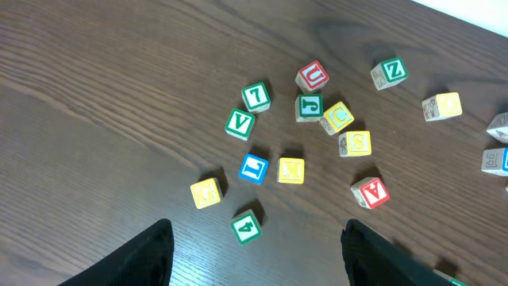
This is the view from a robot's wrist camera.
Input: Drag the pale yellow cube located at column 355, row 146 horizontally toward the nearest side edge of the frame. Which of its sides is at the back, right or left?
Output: left
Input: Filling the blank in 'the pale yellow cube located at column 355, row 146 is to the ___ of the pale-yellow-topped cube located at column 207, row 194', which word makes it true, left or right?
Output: right
